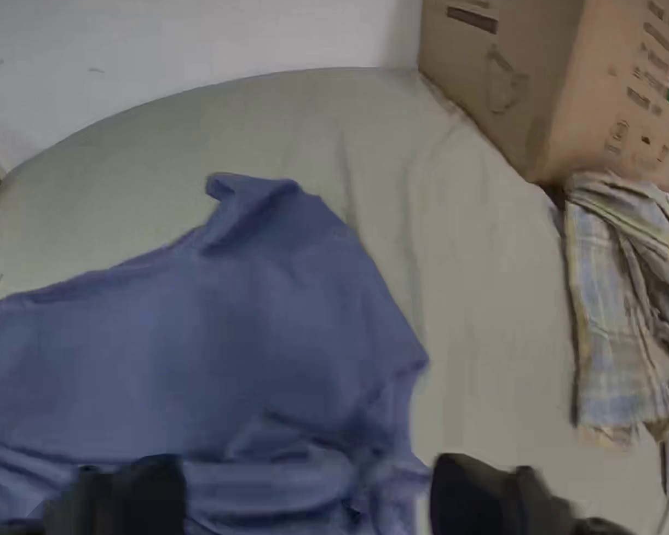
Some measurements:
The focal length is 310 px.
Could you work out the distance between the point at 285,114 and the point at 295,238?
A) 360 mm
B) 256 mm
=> A)
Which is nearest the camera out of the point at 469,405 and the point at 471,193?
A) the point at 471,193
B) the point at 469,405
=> B)
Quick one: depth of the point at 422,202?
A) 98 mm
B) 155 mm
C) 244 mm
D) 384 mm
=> D)
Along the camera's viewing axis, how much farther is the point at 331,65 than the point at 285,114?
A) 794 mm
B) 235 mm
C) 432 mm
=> B)
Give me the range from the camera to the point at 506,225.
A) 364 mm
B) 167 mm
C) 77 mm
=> A)
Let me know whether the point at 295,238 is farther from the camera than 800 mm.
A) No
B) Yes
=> A)
